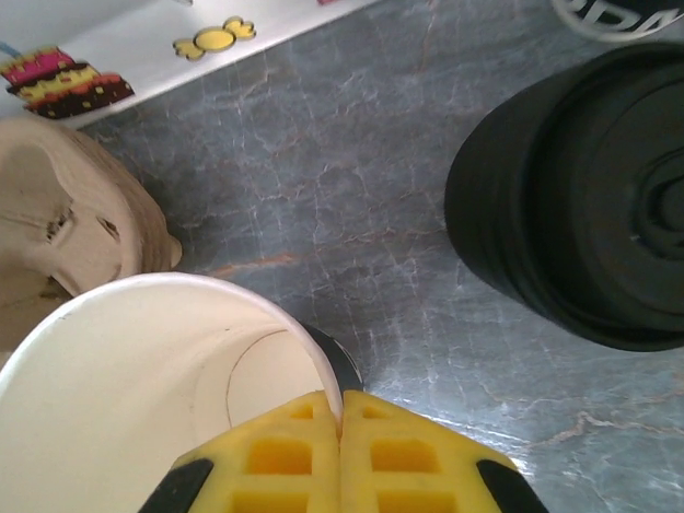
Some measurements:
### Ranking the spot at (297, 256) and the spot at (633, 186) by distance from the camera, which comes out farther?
The spot at (297, 256)

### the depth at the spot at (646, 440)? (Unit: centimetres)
About 18.8 cm

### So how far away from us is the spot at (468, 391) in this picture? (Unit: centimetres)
About 20.3 cm

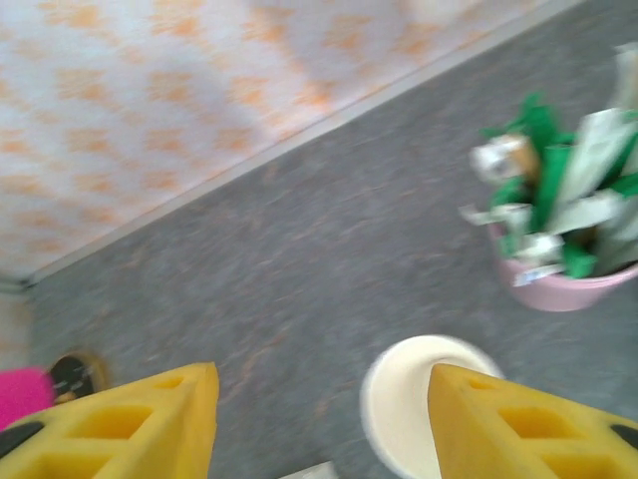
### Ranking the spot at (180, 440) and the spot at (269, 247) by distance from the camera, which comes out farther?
The spot at (269, 247)

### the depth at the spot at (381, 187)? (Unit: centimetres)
About 49.5 cm

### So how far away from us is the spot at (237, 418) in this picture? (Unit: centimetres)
About 48.9 cm

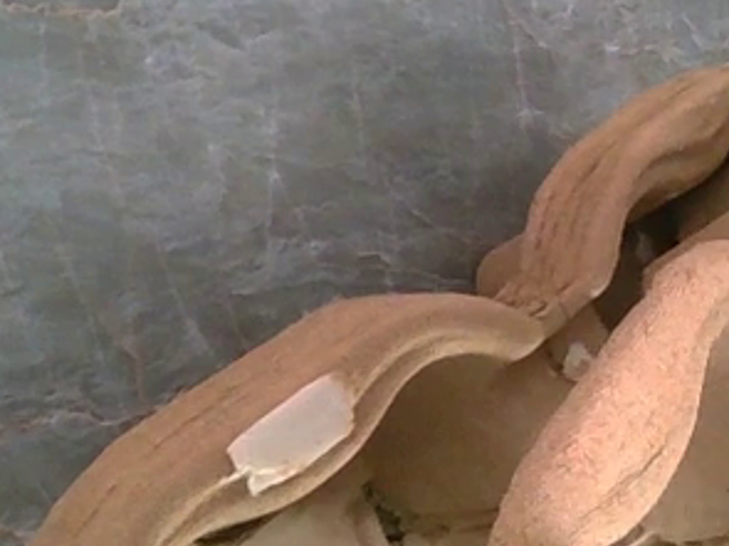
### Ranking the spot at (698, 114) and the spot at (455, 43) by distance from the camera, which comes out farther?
The spot at (455, 43)

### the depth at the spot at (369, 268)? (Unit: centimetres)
About 22.2 cm

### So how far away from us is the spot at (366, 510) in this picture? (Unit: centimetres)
About 18.7 cm

